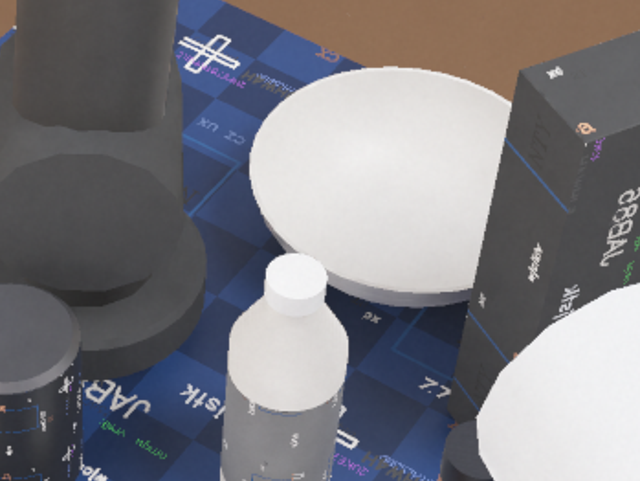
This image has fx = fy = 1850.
Checking: how far is the bowl at pixel (384,180) from my camera right now? In mm, please. -> 1190
In terms of depth, which comes first from the camera: the can at pixel (11,395) or the spot at pixel (457,68)? -> can at pixel (11,395)
Depth estimate for the spot at pixel (120,324), please. In mm, please. -> 1050
Report the depth value at the spot at pixel (215,90). In mm, please. -> 1242
Order the spot at pixel (468,67) and the spot at pixel (264,160) by distance to the camera: which is closest? -> spot at pixel (264,160)
Quick one: depth of the spot at pixel (367,357)? In mm, please. -> 1094
